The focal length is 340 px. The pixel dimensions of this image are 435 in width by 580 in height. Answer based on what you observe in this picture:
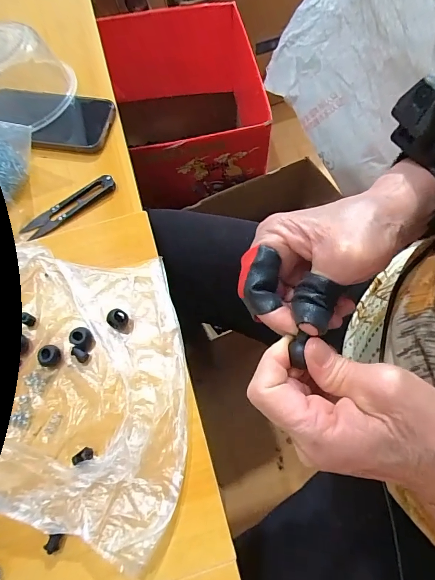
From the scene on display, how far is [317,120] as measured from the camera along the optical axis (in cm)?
53.4

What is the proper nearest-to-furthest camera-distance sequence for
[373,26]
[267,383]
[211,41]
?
[267,383]
[373,26]
[211,41]

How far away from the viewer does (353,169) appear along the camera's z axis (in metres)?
0.570

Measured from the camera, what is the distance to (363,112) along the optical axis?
50.4 cm

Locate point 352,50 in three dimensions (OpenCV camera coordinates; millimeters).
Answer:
(180, -320, 462)

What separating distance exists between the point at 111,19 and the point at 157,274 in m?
0.680

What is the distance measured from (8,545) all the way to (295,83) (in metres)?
0.626

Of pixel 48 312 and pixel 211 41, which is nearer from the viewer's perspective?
pixel 48 312

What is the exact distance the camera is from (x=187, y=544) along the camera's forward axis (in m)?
0.238

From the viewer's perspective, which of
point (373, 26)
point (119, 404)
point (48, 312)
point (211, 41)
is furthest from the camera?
point (211, 41)

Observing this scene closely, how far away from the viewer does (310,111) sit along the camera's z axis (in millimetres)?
532

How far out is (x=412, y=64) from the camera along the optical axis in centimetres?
46.7

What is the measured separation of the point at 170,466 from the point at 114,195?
0.256 m

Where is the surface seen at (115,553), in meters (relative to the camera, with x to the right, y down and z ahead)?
(-0.067, 0.173, 0.227)

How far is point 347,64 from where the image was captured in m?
0.471

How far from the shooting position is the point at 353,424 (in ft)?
0.532

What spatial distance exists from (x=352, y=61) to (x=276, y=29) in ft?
1.707

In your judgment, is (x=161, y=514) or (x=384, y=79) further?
(x=384, y=79)

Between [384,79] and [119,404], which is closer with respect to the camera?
[119,404]

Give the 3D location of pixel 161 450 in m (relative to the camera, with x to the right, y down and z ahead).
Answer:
(-0.041, 0.117, 0.252)

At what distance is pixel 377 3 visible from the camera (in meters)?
0.427

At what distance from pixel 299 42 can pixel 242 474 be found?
74.1 centimetres

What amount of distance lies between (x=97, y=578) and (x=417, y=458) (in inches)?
8.77
